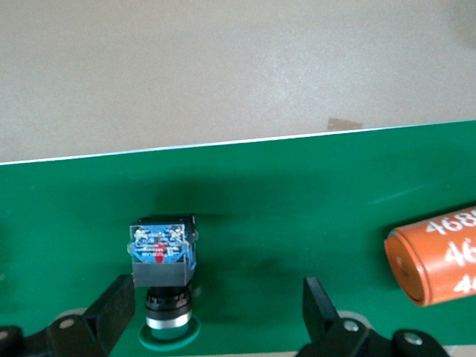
What planar move lines the claw up with the green-capped button seen at column 164, row 276, no forward motion? Reply in plain English.
33 millimetres left and 2 millimetres up should do it.
What forward advance puts the fingertips level with the green-capped button seen at column 164, row 276? Reply in plain English.
Still 6 millimetres.
